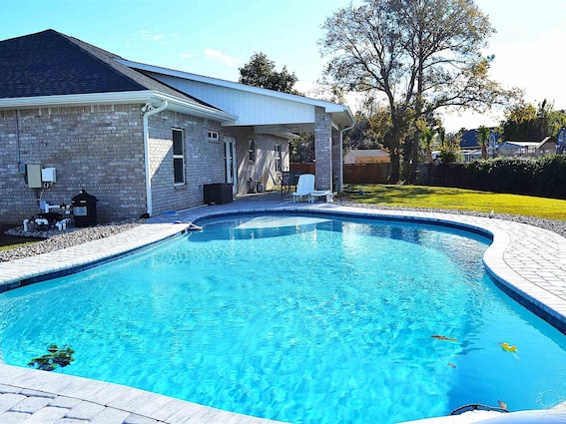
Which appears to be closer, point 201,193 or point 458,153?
point 201,193

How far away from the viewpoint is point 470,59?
23.9 meters

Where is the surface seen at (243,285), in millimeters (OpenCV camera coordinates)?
(-576, 1065, 6433)

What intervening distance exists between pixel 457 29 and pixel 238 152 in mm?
13597

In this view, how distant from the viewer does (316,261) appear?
7774mm

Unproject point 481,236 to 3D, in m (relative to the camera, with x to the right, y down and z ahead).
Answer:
(4.09, 0.51, 9.31)

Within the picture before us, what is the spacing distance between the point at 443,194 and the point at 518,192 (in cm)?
413

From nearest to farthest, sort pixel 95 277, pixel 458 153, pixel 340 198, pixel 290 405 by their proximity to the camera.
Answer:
1. pixel 290 405
2. pixel 95 277
3. pixel 340 198
4. pixel 458 153

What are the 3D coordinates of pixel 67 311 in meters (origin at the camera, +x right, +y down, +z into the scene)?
(-2.66, 1.23, 5.46)

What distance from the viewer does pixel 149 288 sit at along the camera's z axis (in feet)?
20.8

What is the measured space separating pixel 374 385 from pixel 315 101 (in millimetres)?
12109

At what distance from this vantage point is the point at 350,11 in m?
24.5

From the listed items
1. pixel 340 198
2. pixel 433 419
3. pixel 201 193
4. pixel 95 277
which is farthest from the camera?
pixel 340 198

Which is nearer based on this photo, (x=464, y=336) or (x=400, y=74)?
(x=464, y=336)

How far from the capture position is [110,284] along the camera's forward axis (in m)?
6.47

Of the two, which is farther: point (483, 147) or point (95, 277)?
point (483, 147)

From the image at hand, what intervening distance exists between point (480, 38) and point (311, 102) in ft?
45.4

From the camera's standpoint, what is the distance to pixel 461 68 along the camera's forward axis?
78.9ft

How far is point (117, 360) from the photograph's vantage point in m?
4.14

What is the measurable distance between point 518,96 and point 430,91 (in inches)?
170

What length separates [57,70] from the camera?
38.6 feet

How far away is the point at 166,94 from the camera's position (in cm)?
1076

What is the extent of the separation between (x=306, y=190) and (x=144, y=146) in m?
6.24
